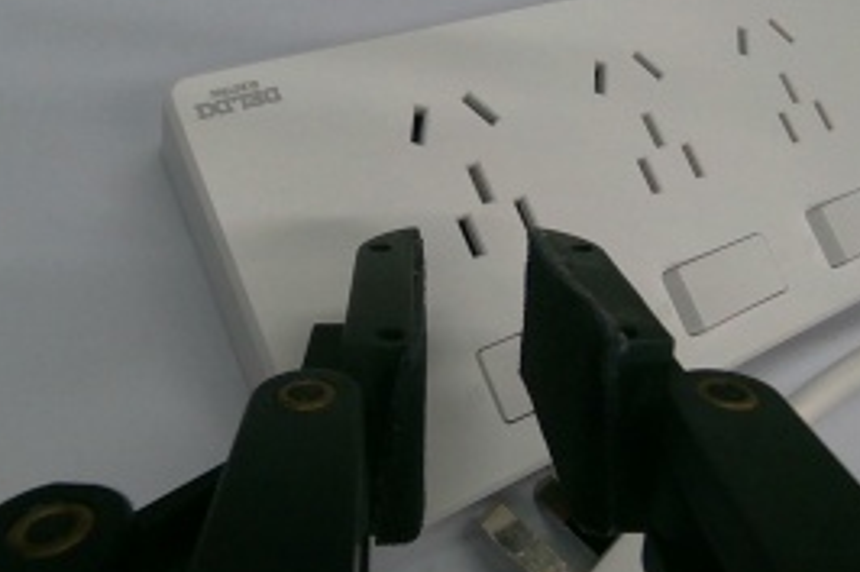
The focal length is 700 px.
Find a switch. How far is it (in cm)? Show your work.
Pixel: (729, 279)
Edges: (711, 253), (740, 311)
Apparent size = sqrt((740 - 711)^2 + (311 - 253)^2) = 65 px
Physical size ≈ 1.3 cm
Depth = focal length * physical size / apparent size = 700 * 1.3 / 65 = 14.0 cm
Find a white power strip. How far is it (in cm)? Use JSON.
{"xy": [748, 121], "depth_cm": 15.7}
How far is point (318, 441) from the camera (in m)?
0.066
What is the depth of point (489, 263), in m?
0.128
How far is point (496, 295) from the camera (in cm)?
12.6
